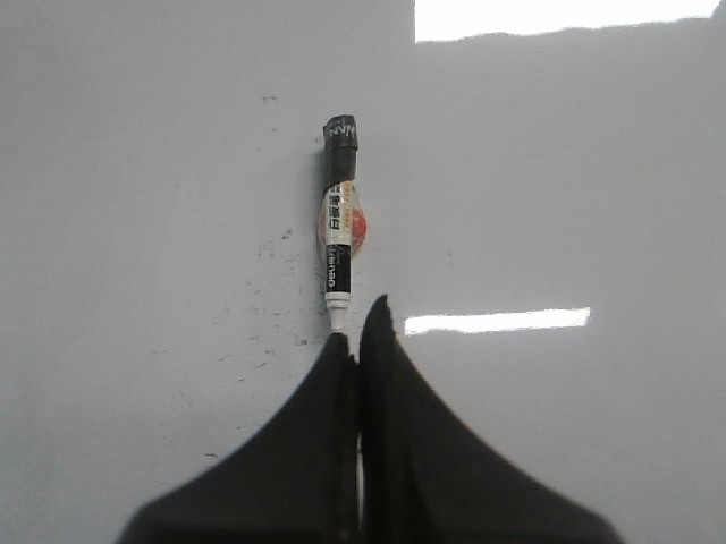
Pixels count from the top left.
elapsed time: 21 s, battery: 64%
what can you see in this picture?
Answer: a black and white marker is held up against a smudged whitish surface by a round red thing behind it, with dark gripper fingers pointing up from below and bright reflections on the surface.
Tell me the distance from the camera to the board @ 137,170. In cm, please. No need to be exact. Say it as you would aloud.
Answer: Thirty-five centimetres
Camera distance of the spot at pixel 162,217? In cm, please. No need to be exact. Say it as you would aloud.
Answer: Thirty-five centimetres
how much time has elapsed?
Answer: 21 s have elapsed.
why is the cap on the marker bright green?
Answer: the marker's cap isn't green, it's black.
